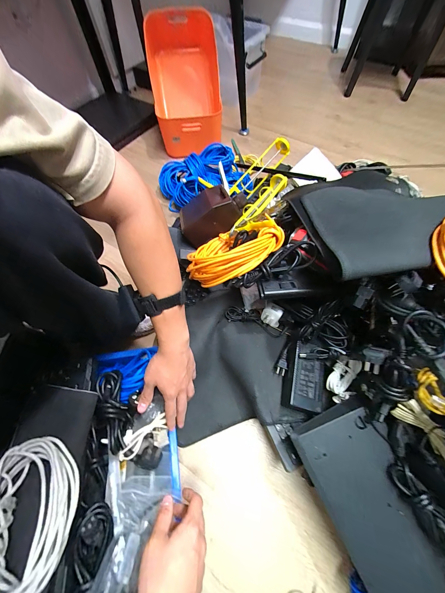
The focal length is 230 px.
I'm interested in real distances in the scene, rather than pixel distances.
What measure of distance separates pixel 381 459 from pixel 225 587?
0.369m

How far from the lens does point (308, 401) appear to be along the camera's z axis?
1.475 ft

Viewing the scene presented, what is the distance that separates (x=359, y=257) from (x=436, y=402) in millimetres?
227

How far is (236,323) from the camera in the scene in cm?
58.8

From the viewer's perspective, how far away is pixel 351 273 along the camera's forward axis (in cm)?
35.6

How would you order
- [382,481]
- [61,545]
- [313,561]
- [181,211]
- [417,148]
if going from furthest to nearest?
[417,148] > [181,211] > [313,561] > [382,481] > [61,545]

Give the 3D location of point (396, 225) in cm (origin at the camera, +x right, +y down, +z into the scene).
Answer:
(29.6, -12.0, 38.6)

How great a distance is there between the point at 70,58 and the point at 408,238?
149.4 centimetres

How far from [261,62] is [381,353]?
1276mm

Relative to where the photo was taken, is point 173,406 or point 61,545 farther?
point 173,406

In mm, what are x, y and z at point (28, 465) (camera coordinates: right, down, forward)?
(-305, 266, 359)

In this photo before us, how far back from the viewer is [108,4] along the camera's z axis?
91.8cm

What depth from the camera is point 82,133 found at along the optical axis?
9.42 inches

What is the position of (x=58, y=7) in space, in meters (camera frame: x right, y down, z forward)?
(-0.634, -1.115, 0.878)

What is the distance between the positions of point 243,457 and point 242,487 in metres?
0.054

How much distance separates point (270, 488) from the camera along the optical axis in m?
0.482

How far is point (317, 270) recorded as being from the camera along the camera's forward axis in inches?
19.46

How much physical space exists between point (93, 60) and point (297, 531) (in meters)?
1.808

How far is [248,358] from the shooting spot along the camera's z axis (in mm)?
536

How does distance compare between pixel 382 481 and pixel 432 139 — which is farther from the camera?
pixel 432 139

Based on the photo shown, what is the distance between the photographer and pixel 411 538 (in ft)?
1.159

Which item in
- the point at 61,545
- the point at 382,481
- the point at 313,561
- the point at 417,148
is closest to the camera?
the point at 61,545

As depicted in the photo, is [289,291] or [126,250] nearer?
[126,250]
